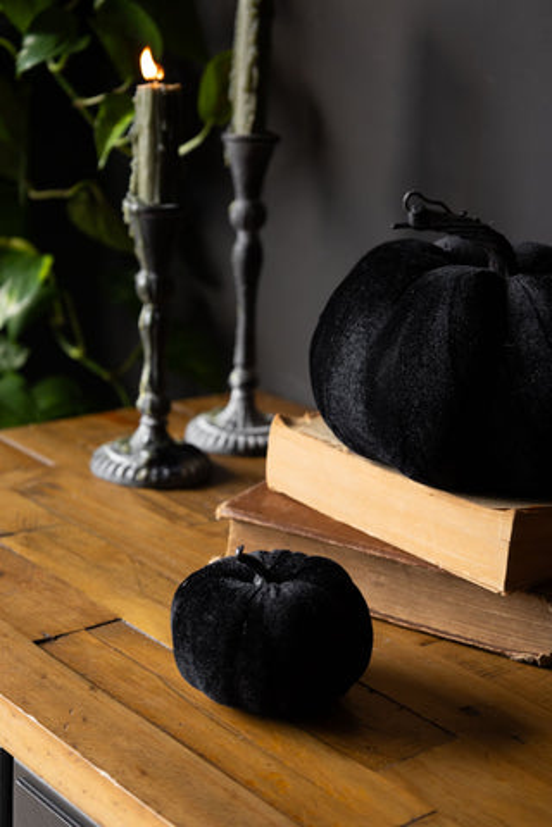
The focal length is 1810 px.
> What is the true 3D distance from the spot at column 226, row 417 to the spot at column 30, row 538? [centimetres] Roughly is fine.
Close to 24 centimetres.
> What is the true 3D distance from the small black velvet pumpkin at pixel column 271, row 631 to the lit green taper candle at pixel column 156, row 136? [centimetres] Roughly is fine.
Close to 40 centimetres.
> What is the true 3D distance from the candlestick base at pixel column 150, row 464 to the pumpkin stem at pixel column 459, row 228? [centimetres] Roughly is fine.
Close to 34 centimetres.
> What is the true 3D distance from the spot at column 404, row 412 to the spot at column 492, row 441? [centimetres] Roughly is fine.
Close to 5 centimetres.
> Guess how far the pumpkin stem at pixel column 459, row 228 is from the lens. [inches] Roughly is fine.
That's 39 inches.
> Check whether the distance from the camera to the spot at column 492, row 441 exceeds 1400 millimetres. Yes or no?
no
